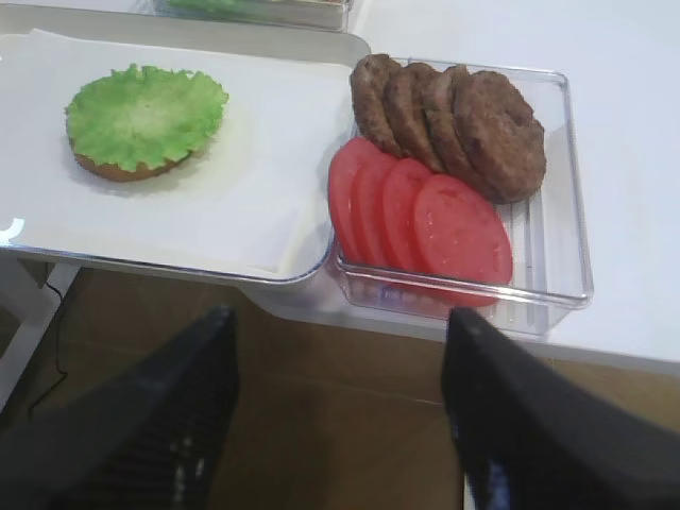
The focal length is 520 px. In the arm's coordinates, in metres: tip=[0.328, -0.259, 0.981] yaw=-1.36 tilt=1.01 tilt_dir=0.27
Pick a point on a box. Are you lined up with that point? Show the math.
Box: at (568, 191)
Going straight down, the gripper lands at: (366, 486)
Offset right in the image ≈ 0.127 m
Offset up in the image ≈ 0.156 m
Image right, in the arm's axes = (cos(yaw), sin(yaw)) = (cos(-1.36), sin(-1.36)) = (0.209, -0.978)
Image up, in the arm's axes = (-sin(yaw), cos(yaw)) = (0.978, 0.209)
Move = offset right × image right + offset up × image up = 0.127 × (0.209, -0.978) + 0.156 × (0.978, 0.209) = (0.179, -0.092) m
Goal = tip + move = (0.328, -0.259) + (0.179, -0.092) = (0.507, -0.351) m
Length of the move = √(0.179² + (-0.092)²) = 0.201 m
Lined up (within 0.02 m)? 0.201 ≥ 0.02, so no
